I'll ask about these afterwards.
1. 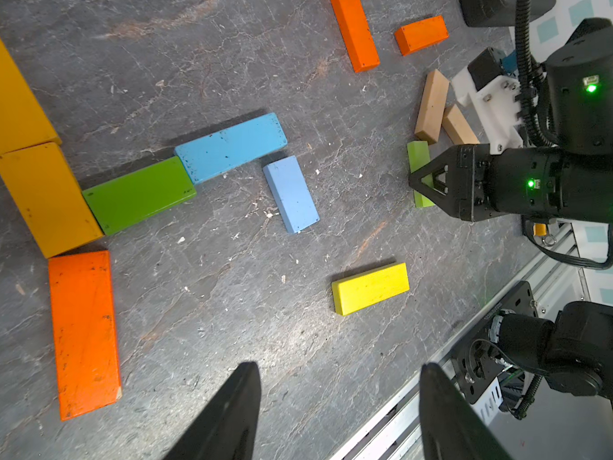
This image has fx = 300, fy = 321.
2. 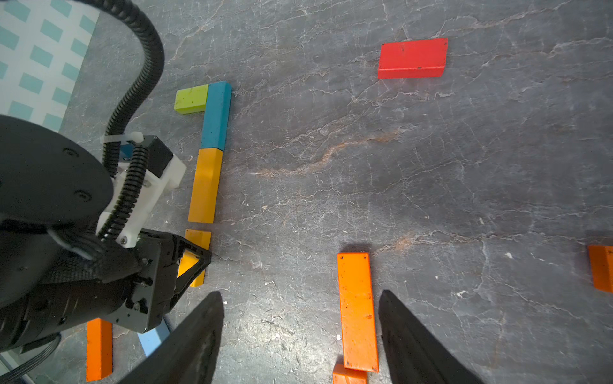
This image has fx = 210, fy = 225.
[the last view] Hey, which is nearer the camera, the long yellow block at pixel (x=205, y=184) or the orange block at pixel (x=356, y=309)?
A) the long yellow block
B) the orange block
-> B) the orange block
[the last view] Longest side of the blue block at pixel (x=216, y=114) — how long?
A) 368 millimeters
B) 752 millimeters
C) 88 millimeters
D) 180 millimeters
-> C) 88 millimeters
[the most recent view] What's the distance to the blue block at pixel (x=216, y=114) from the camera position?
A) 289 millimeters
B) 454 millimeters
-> A) 289 millimeters
